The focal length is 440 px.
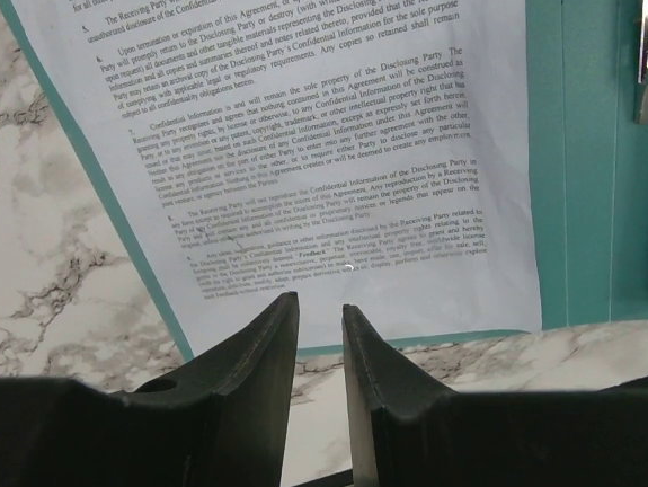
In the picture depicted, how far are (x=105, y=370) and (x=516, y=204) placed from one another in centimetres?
29.0

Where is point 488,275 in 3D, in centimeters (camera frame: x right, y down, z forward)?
(8.4, 1.6, 22.3)

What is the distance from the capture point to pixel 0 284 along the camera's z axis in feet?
0.950

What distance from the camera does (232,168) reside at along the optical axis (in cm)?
22.2

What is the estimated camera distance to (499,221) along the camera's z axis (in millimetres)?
210

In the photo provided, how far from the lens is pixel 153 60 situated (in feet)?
0.666

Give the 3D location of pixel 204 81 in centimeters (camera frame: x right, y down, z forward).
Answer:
(-5.5, -7.4, 20.4)

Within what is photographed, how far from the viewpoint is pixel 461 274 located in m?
0.226

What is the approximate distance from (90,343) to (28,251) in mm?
73

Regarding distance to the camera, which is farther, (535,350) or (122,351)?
(122,351)

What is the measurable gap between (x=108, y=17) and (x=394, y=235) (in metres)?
0.164

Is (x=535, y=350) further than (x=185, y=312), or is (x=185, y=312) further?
(x=185, y=312)

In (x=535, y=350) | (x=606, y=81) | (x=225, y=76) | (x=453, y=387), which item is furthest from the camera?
(x=453, y=387)

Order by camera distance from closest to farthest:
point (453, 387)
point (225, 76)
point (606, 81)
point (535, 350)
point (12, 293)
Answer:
1. point (606, 81)
2. point (225, 76)
3. point (535, 350)
4. point (453, 387)
5. point (12, 293)

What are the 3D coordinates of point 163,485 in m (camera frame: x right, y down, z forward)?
(-0.019, 0.029, 0.052)

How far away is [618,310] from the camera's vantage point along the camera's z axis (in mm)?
221

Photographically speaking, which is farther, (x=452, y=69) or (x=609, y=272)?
(x=609, y=272)

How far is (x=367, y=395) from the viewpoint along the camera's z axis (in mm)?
73

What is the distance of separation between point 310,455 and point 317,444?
0.049 feet

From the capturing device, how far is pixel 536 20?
6.74 inches

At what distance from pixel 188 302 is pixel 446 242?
6.14 inches

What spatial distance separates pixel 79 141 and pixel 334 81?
0.137m

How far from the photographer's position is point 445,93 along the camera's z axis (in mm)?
188
